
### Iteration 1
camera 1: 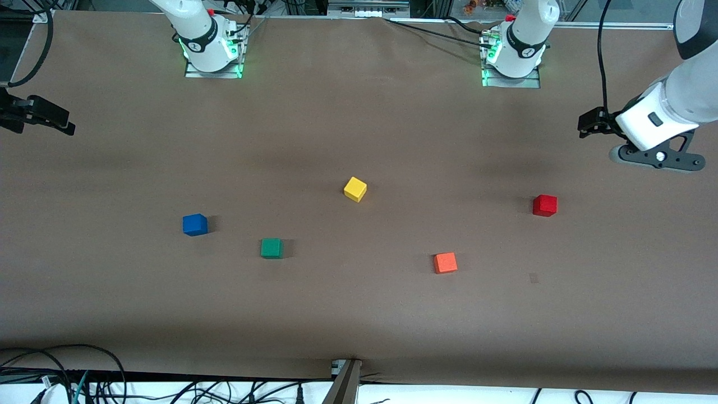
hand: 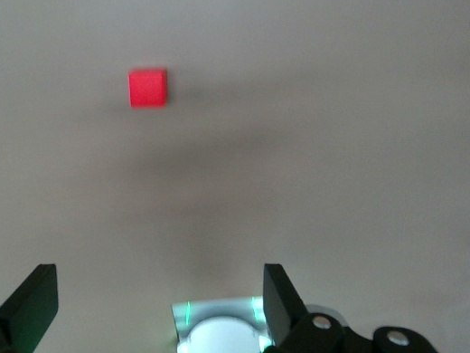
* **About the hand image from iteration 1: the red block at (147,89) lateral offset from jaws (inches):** 1.5 to the left

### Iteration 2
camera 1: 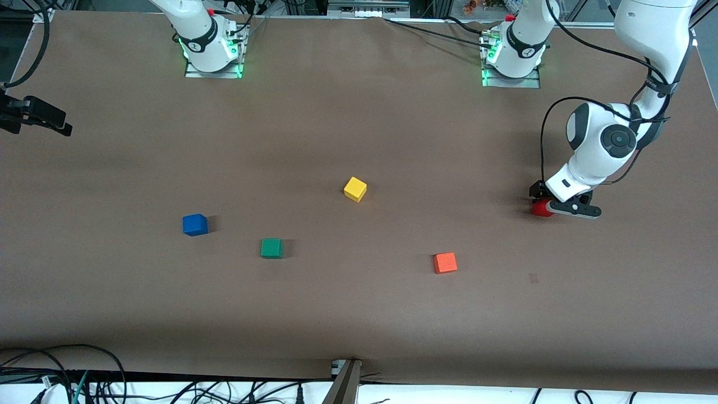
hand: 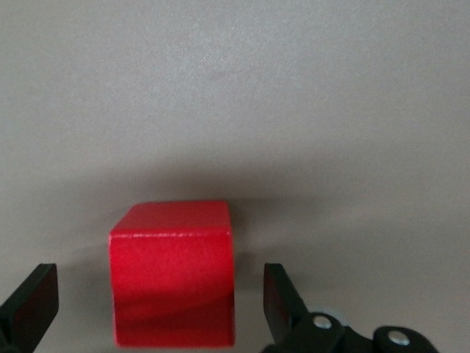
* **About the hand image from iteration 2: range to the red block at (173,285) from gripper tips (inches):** 1.7
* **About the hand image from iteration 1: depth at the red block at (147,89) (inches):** 18.7
